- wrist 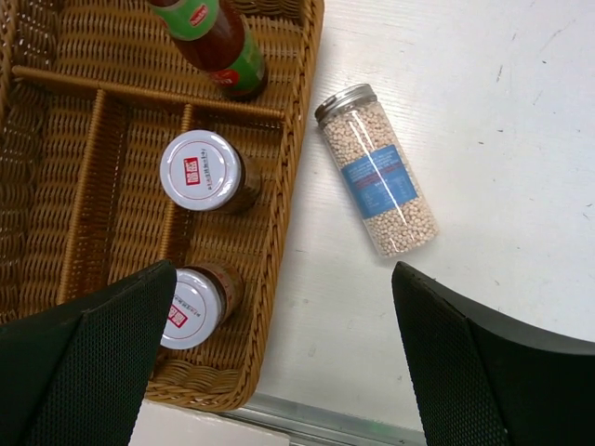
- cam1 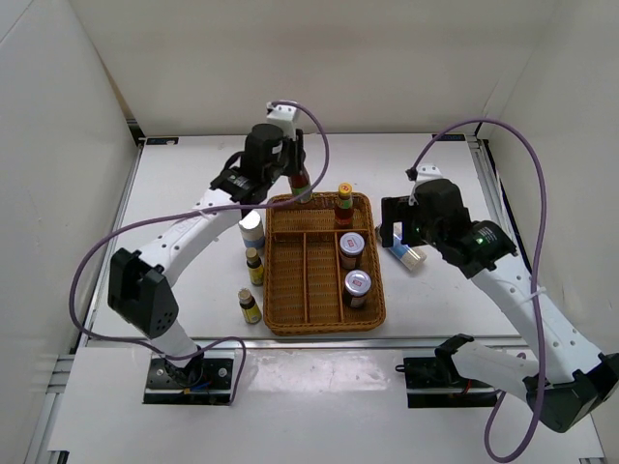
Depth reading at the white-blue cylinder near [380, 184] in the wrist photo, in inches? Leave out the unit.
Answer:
12.1
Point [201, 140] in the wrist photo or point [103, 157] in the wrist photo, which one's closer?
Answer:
point [201, 140] in the wrist photo
